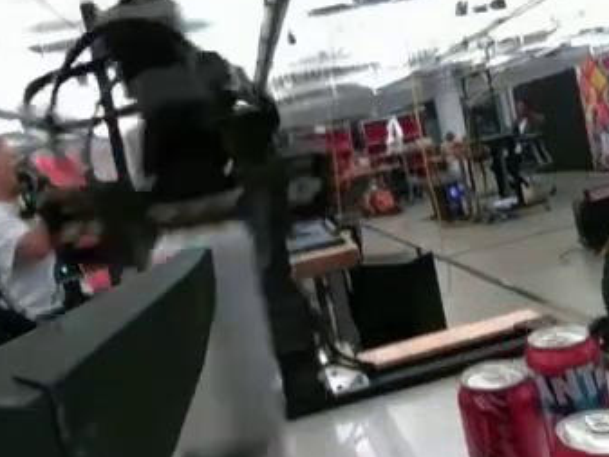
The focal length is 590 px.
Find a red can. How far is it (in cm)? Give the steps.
Location: (505, 421)
Edges: (464, 437), (544, 421)
Size in the image = √((544 − 464)² + (437 − 421)²) = 82 px
Physical size ≈ 6.2 cm
Distance = focal length × physical size ÷ size in the image = 590 × 6.2 ÷ 82 = 44.6 cm
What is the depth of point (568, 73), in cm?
529.4
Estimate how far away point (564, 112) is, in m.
5.271
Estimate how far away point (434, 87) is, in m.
5.421
